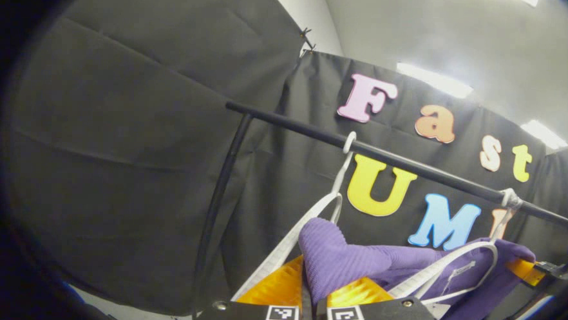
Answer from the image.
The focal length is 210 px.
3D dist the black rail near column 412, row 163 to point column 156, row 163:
845 millimeters
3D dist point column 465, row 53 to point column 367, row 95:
2338 millimeters
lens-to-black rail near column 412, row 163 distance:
261 millimeters
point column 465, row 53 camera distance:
1573 millimeters
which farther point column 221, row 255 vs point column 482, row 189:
point column 221, row 255
